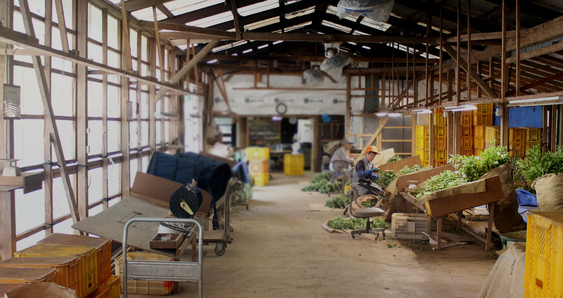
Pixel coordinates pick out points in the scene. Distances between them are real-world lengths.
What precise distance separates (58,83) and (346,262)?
4.72m

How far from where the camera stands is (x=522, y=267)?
152 inches

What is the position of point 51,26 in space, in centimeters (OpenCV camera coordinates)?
(-281, -150, 501)

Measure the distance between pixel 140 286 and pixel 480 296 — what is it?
153 inches

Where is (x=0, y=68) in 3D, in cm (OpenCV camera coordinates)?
(-284, -82, 416)

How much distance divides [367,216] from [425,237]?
1.10 m

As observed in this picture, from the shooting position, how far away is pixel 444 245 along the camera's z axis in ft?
22.4

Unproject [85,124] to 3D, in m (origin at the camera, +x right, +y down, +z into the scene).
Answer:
(-2.78, -0.35, 5.83)

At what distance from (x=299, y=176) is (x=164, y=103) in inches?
304

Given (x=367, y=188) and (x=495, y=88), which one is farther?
(x=495, y=88)

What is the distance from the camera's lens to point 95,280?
394cm

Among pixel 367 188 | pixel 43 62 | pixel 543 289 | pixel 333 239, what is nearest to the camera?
pixel 543 289

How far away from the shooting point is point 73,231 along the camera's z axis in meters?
5.72

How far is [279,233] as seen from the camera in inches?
313

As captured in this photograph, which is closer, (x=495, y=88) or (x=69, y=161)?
(x=69, y=161)

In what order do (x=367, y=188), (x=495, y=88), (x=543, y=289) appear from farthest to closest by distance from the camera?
(x=495, y=88) > (x=367, y=188) > (x=543, y=289)

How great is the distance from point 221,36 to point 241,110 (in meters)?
5.50

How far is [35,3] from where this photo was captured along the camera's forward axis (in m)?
4.77

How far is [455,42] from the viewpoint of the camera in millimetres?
8266

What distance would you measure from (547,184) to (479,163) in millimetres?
1246

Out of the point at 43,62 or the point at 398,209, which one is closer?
the point at 43,62

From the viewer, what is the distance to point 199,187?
231 cm

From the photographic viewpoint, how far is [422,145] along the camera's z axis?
1261cm
